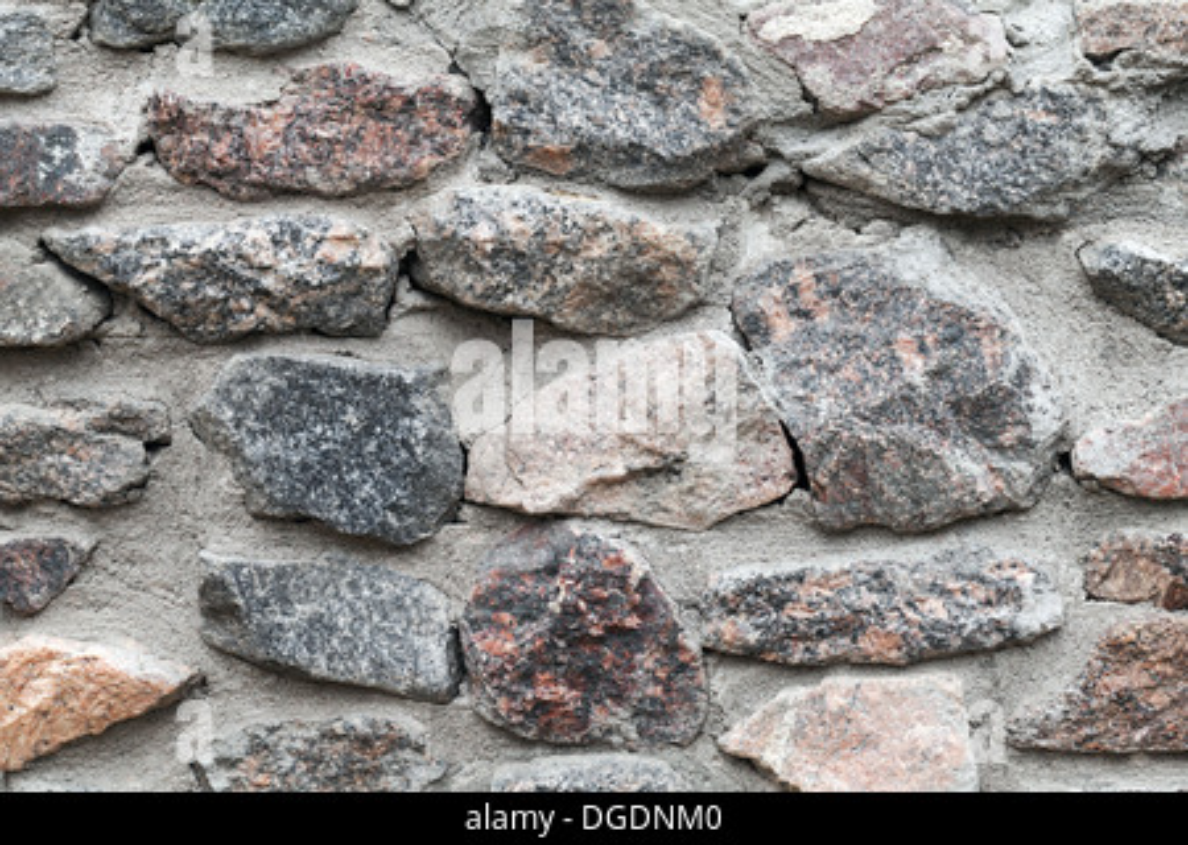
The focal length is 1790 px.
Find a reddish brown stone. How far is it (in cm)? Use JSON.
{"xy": [318, 135], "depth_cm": 182.7}
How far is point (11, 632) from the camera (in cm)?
189.7
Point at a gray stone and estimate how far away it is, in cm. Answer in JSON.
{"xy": [339, 444], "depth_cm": 183.9}
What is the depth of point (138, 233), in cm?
182.1
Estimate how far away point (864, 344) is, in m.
1.819
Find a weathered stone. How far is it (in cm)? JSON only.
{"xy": [246, 275], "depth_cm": 182.1}
